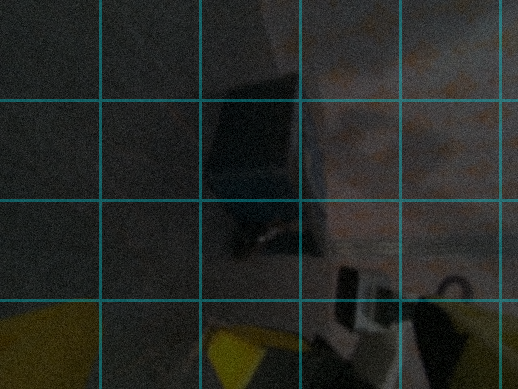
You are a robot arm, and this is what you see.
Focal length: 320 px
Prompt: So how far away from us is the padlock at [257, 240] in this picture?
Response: About 30.6 cm.

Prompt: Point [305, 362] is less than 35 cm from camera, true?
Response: Yes.

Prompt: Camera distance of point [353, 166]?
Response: About 72.2 cm.

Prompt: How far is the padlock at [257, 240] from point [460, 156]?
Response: About 55.9 cm.

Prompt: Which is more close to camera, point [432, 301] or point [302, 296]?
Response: Point [432, 301].

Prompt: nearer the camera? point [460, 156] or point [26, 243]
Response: Point [26, 243].

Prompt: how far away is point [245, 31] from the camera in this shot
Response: About 39.8 cm.

